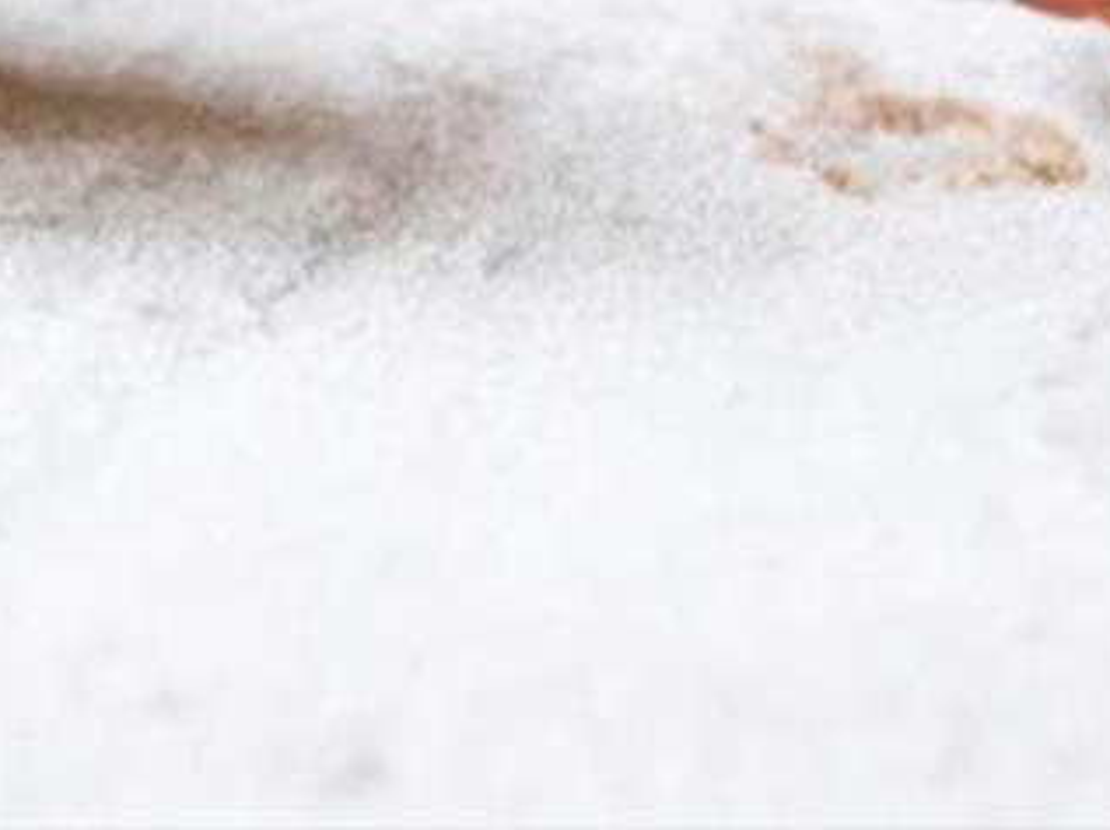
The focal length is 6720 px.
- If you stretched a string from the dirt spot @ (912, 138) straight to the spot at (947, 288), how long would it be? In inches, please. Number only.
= 2.6
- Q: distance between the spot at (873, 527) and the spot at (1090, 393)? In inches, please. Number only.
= 2.2
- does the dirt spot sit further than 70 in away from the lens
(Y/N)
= N
